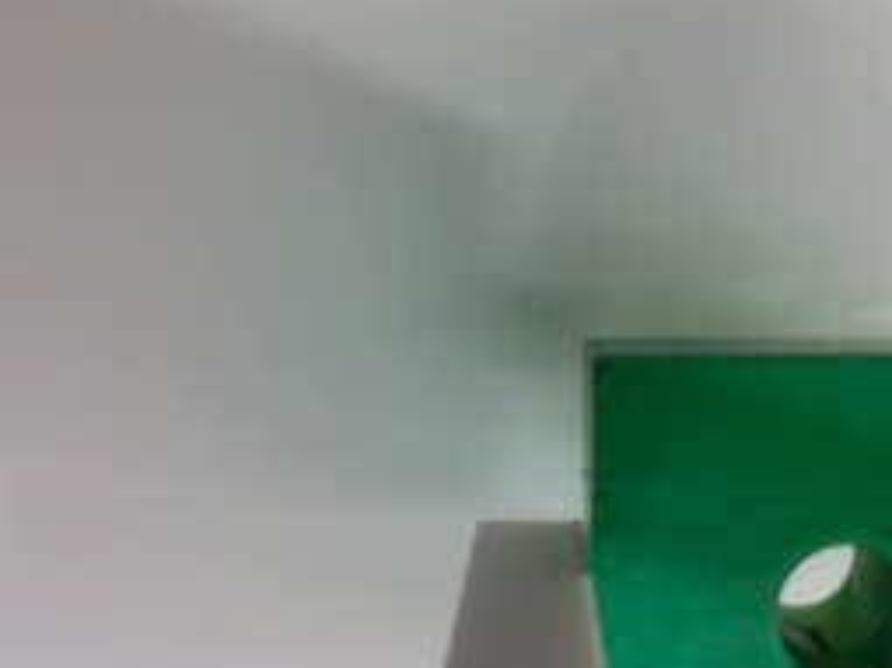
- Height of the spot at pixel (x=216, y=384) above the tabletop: 0cm
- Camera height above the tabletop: 19cm
